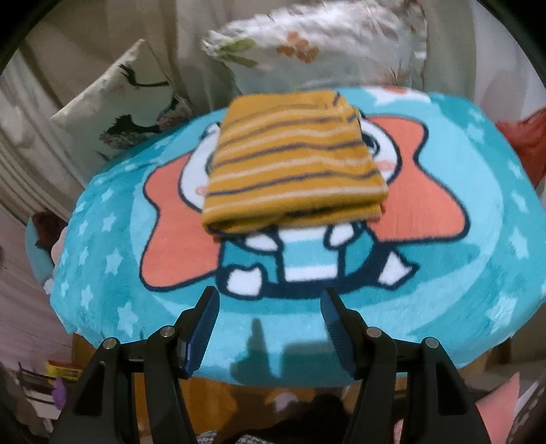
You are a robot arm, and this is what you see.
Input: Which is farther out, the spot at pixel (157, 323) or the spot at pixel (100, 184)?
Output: spot at pixel (100, 184)
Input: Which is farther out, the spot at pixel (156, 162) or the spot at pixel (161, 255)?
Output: spot at pixel (156, 162)
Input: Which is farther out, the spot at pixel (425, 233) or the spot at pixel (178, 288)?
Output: spot at pixel (178, 288)
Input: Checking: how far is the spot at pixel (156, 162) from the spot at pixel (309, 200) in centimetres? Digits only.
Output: 36.4
